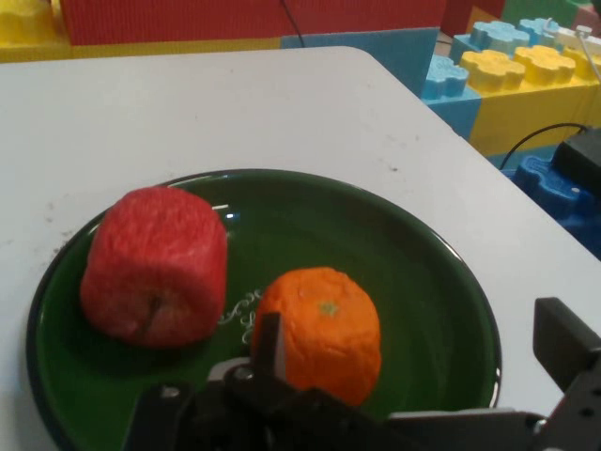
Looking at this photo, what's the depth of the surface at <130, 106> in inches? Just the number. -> 18.4
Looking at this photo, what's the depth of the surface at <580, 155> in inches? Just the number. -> 33.4
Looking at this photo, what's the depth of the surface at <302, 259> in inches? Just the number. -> 13.5
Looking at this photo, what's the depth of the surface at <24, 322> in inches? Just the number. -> 11.3
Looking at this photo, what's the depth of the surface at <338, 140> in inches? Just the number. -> 18.4
